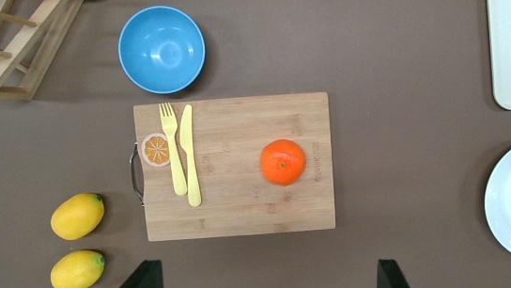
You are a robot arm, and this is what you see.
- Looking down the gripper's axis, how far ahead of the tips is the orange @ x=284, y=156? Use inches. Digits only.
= 15.9
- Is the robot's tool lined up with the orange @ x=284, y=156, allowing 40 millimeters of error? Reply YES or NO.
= YES
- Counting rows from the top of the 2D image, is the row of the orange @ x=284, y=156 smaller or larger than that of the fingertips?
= smaller
